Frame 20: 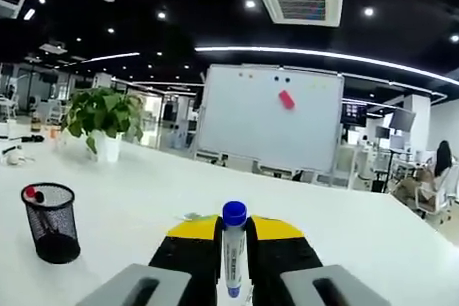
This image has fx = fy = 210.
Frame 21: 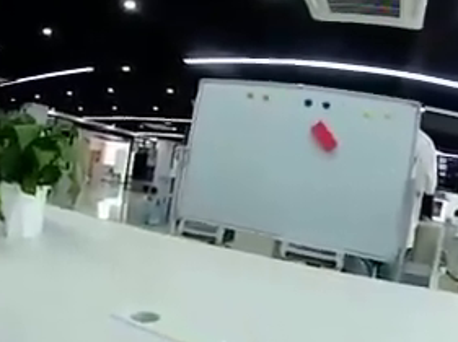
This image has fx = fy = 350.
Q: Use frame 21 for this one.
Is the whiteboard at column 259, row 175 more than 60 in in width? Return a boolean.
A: False
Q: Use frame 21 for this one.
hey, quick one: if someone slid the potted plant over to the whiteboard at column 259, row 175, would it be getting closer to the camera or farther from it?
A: farther
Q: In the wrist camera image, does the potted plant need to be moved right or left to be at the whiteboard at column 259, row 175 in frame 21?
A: right
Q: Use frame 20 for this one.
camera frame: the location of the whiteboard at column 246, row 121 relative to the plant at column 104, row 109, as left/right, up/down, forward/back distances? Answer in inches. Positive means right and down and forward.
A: [22.2, 1.4, 26.9]
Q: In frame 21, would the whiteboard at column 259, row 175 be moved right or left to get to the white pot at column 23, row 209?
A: left
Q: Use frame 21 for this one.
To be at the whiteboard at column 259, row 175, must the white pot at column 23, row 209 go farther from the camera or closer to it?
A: farther
